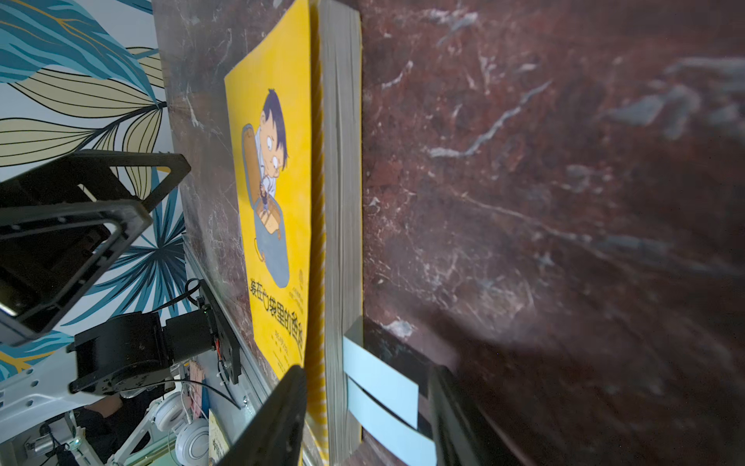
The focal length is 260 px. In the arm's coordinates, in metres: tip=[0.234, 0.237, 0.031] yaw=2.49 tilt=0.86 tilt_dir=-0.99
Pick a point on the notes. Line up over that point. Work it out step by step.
Notes: at (381, 379)
Where the gripper would land: (413, 346)
Gap right in the image: about -0.009 m
Gap up in the image: about -0.017 m
Image right, in the arm's axes = (cos(yaw), sin(yaw)) = (cos(2.49), sin(2.49)) = (-0.795, 0.606)
Image up, in the arm's axes = (-sin(yaw), cos(yaw)) = (-0.606, -0.795)
Move = gap right * image right + gap up * image up = -0.009 * (-0.795, 0.606) + (-0.017) * (-0.606, -0.795) = (0.017, 0.008) m
New position = tip + move = (0.234, 0.237) + (0.017, 0.008) = (0.251, 0.245) m
Length of the move = sqrt(0.017^2 + 0.008^2) = 0.019 m
Lined up before moving (within 0.02 m)? 0.019 < 0.02, so yes
